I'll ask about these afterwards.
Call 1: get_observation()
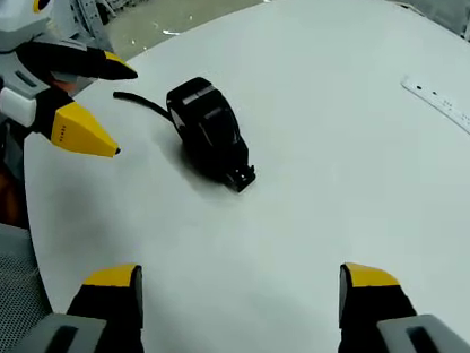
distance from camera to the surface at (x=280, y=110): 0.294 meters
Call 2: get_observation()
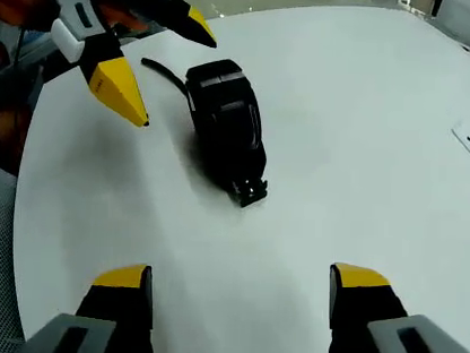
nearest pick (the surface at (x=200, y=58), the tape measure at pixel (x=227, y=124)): the tape measure at pixel (x=227, y=124)
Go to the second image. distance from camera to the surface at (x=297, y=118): 0.249 meters
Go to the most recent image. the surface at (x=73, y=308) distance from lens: 0.146 meters
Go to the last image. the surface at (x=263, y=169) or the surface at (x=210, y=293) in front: the surface at (x=210, y=293)
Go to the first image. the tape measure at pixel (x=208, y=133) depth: 0.204 meters
